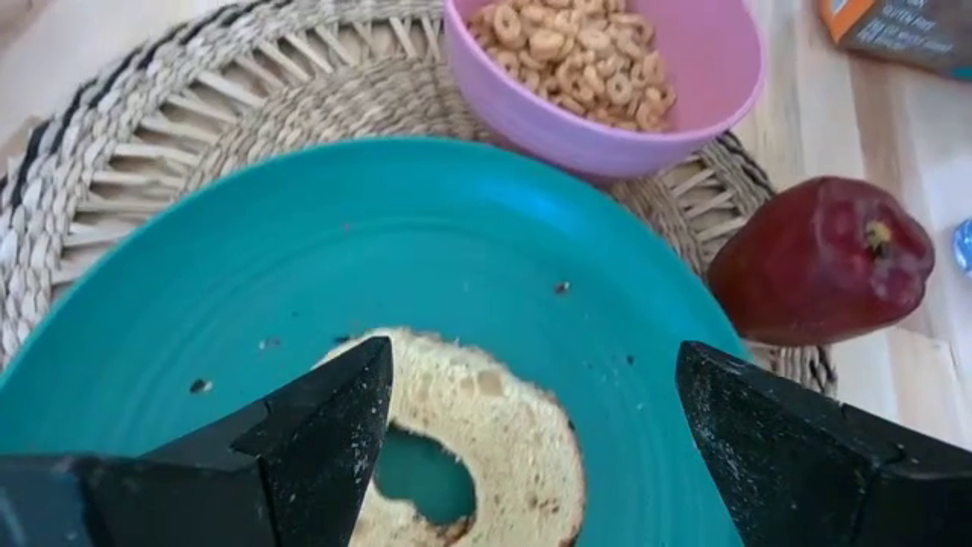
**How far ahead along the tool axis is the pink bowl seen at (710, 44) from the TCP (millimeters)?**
177

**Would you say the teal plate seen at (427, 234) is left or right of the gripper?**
left

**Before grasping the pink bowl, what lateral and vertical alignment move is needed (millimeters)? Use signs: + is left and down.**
(-99, -78)

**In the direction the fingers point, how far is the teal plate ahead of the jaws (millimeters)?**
114

